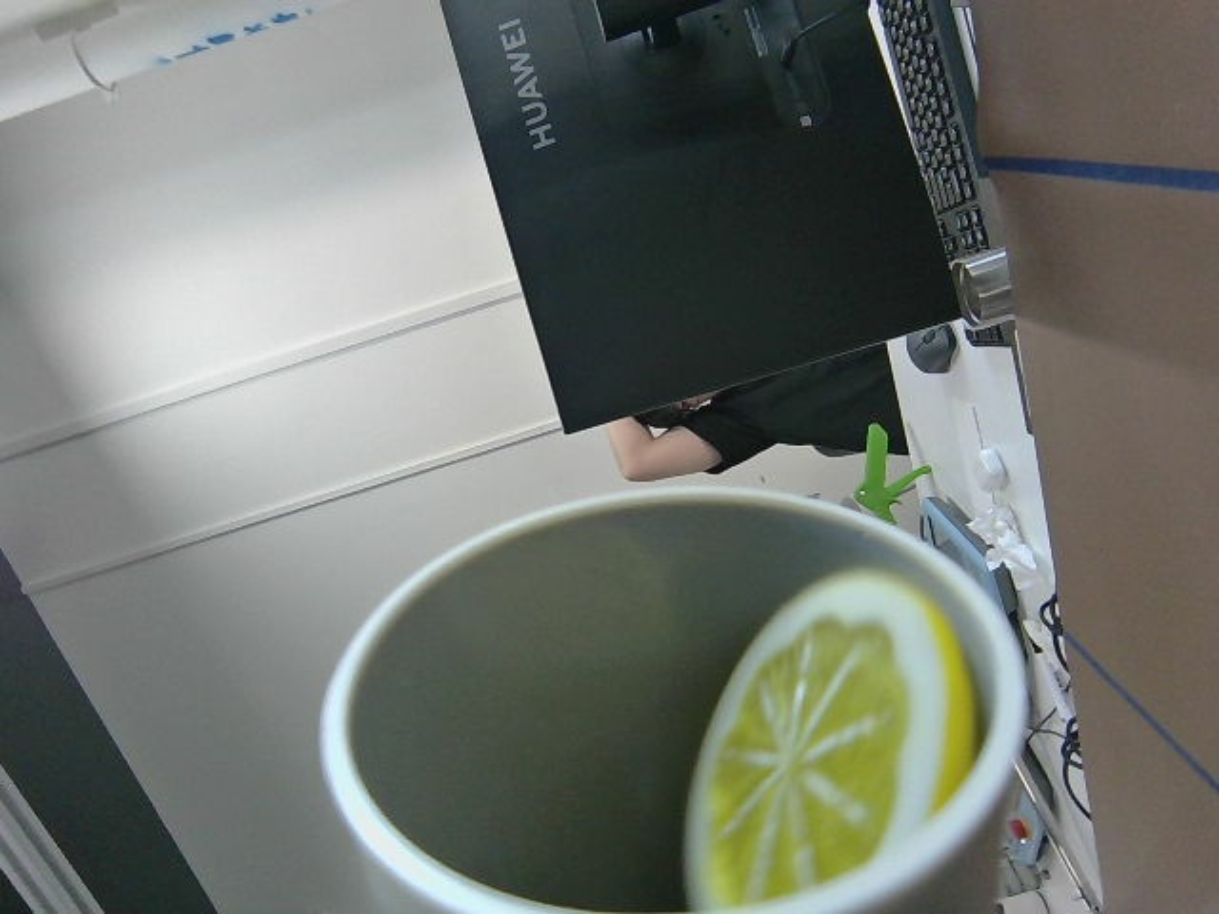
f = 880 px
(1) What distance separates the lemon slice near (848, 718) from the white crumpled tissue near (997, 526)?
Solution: 1078mm
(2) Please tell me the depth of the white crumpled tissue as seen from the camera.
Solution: 1092mm
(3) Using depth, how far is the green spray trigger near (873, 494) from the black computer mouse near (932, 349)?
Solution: 331mm
